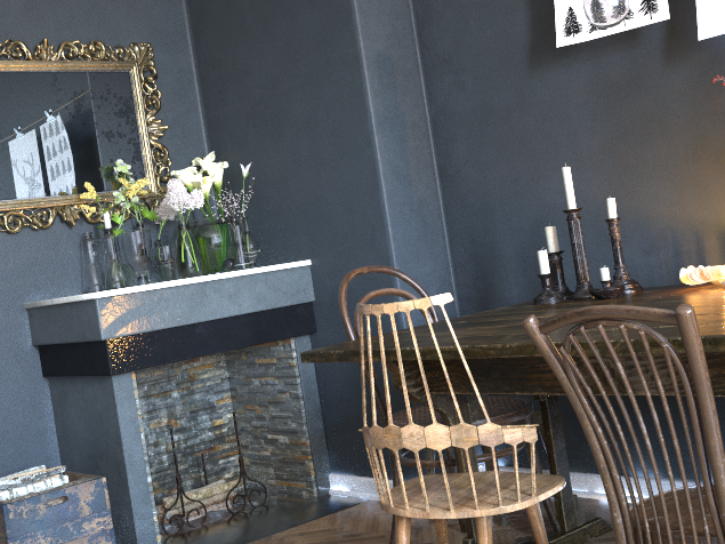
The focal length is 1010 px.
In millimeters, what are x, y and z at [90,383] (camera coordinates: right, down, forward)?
(-1013, 416, 3711)

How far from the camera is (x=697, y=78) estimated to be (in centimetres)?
317

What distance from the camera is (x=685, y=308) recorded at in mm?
1605

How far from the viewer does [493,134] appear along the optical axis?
3764mm

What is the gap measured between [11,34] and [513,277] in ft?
7.28

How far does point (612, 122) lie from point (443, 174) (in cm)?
77

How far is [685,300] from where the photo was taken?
2621 mm

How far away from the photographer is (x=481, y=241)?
152 inches

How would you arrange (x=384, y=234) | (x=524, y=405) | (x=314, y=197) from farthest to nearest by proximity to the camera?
(x=314, y=197)
(x=384, y=234)
(x=524, y=405)

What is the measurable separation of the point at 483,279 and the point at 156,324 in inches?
48.8

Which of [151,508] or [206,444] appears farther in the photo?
[206,444]

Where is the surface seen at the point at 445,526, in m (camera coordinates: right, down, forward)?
(0.21, 0.64, 2.56)

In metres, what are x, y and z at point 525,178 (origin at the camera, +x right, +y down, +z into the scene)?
(0.58, -0.33, 3.68)

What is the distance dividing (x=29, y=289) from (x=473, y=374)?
2112mm

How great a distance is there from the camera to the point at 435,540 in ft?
11.0

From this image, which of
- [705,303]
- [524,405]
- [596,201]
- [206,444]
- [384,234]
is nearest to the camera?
[705,303]

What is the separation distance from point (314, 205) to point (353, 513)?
1.22 m

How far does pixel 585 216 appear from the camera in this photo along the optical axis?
3.52 metres

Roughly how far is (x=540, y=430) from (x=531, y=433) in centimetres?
140

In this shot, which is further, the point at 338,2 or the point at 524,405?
the point at 338,2

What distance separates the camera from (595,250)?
3508mm

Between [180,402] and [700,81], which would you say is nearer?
[700,81]

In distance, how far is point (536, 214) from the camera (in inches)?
144
